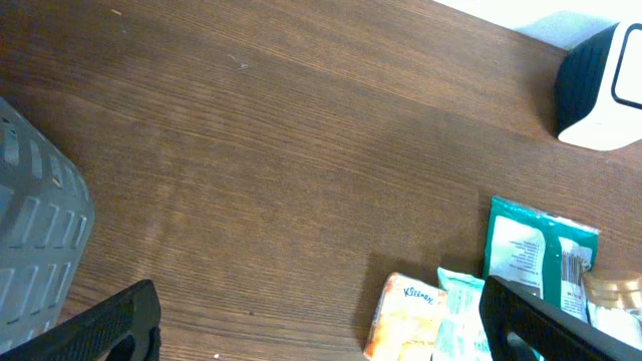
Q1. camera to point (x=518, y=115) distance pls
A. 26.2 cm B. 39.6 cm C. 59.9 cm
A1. B

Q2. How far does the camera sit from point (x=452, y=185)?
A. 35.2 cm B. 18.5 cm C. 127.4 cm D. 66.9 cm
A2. A

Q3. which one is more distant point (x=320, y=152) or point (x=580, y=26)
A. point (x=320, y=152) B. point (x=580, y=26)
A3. B

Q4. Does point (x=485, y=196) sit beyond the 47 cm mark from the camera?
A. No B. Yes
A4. A

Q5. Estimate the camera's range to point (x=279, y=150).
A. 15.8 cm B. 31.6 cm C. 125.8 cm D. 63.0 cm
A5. B

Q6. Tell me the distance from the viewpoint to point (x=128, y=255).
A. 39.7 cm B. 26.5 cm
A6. B

